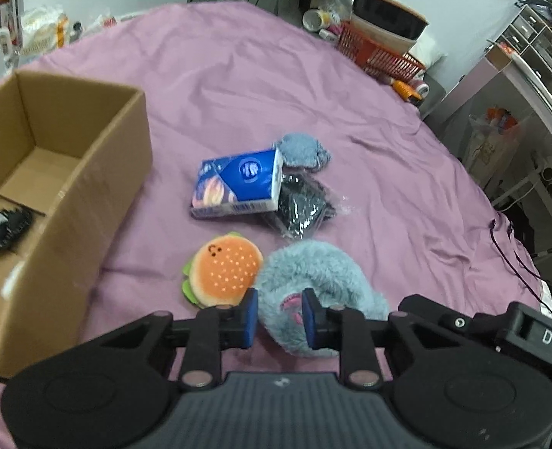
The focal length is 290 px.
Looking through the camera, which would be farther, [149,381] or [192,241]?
[192,241]

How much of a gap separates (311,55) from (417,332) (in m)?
0.489

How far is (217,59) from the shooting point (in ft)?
1.184

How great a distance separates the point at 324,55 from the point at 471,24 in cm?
62.2

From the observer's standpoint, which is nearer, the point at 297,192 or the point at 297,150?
the point at 297,192

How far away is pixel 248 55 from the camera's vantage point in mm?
388

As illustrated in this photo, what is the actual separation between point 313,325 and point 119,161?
0.517 feet

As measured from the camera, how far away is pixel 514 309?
8.3cm

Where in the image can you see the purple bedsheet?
[246, 86]

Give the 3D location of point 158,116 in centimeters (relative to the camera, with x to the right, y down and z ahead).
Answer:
(-12.8, -11.7, 27.7)

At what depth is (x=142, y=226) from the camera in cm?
21.8

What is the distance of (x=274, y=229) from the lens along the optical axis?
0.250m

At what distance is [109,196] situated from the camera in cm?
16.5

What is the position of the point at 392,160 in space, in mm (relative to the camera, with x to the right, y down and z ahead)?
(160, -88, 363)

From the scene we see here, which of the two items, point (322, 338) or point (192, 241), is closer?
point (322, 338)

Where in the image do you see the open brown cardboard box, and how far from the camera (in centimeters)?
[73,186], 12.1 centimeters

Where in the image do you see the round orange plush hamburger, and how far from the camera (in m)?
(225, 272), 0.190 m

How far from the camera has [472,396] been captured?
0.044 m

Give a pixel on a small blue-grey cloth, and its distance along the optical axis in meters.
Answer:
[302,151], 0.290 meters

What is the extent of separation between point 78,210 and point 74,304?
0.060 m

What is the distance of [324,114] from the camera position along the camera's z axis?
14.57 inches

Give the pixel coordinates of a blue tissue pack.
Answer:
(240, 188)
